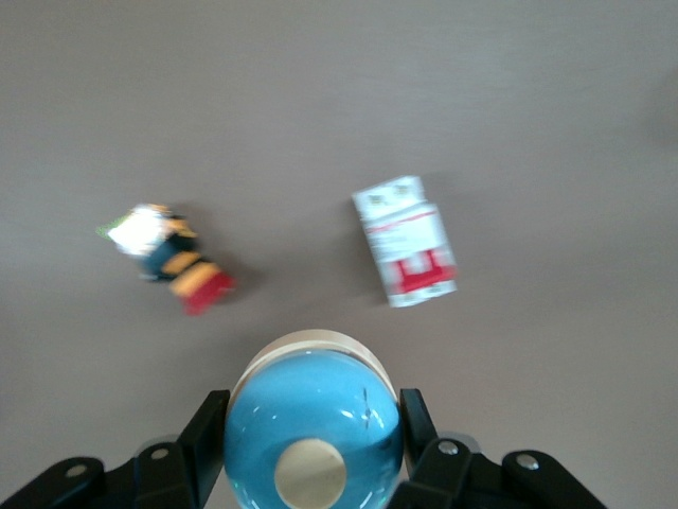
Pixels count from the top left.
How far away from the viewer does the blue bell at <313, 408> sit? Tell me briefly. That's 12.1 cm.
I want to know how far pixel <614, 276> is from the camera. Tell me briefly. The camera is 29.8 cm from pixel <614, 276>.
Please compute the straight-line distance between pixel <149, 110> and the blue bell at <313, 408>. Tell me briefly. Approximately 24.5 cm.
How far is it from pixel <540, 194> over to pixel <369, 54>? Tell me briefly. Around 15.2 cm, point to point.
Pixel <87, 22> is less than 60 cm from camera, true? Yes
